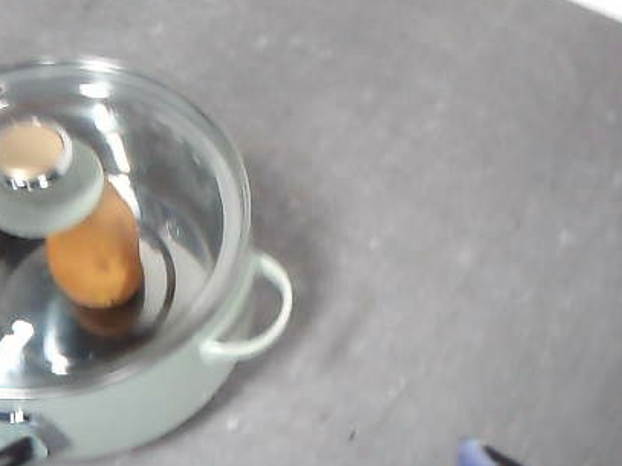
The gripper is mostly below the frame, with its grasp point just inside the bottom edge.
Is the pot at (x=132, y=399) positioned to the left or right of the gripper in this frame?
Hmm, left.
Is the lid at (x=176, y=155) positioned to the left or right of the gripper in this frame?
Hmm, left.
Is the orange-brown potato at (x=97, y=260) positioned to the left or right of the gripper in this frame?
Hmm, left.
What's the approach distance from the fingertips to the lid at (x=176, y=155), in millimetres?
I'd say 366 millimetres.
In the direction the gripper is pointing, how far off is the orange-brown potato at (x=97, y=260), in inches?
12 inches forward.
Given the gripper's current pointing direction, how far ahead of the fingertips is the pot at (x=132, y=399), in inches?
Close to 9 inches.
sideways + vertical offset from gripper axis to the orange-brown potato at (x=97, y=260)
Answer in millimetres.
It's 98 millimetres left and 51 millimetres down.
